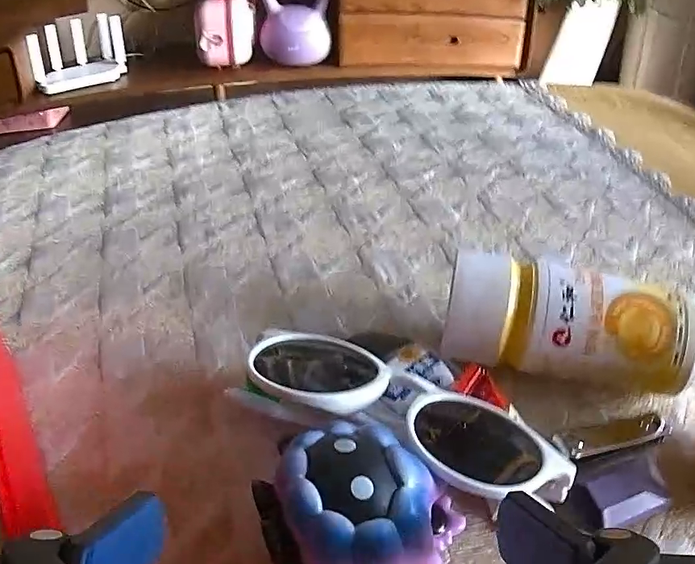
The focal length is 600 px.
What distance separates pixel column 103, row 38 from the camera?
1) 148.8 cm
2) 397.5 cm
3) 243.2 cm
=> 1
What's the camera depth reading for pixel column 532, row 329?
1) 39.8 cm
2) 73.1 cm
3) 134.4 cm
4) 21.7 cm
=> 4
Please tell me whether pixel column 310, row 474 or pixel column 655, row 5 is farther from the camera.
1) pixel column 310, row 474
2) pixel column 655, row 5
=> 2
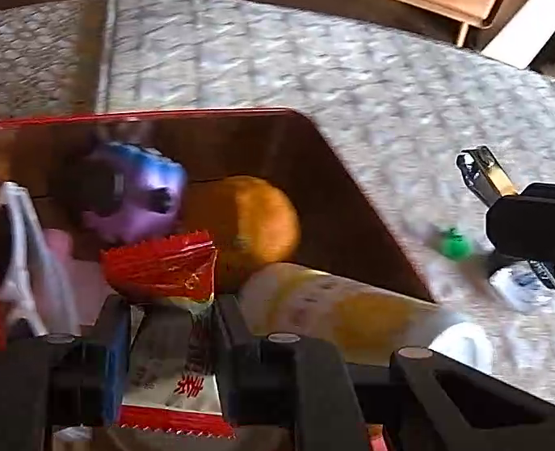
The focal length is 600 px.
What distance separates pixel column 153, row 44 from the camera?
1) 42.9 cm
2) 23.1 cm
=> 1
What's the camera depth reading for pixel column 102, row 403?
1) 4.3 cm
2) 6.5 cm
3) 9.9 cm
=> 3
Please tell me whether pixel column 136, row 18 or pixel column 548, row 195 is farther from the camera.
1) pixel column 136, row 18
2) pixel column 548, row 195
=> 1
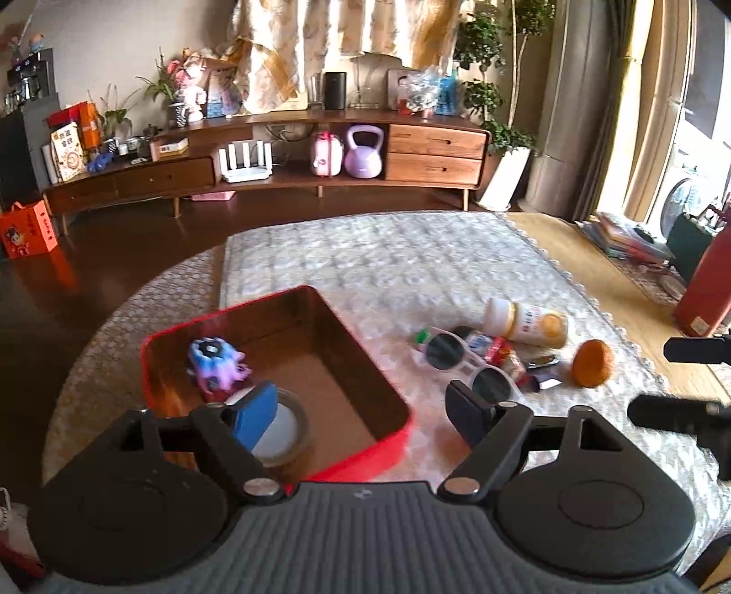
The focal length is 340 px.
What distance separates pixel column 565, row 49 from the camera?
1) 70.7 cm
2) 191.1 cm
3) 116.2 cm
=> 3
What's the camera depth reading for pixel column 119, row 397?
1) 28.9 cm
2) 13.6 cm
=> 1
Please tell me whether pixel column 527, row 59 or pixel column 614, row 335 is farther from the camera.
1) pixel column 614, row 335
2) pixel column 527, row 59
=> 2
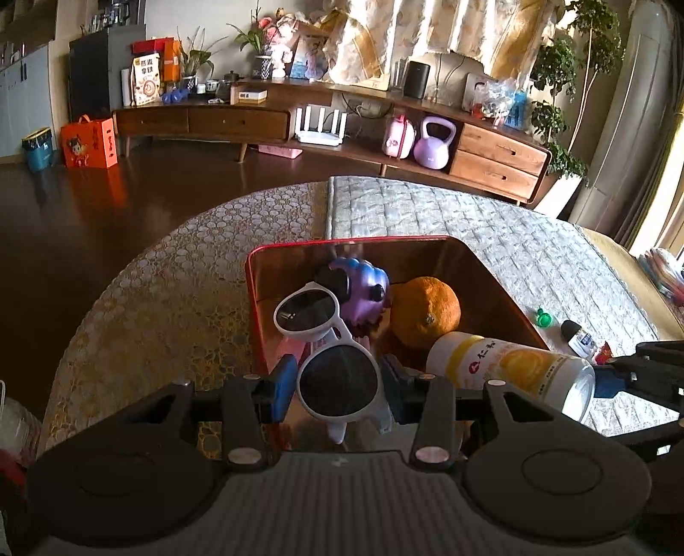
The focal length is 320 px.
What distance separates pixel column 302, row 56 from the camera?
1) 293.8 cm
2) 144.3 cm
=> 2
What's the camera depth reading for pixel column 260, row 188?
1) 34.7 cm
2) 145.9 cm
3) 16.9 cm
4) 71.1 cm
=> 2
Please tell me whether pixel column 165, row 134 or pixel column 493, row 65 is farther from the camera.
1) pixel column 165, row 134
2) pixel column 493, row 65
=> 1
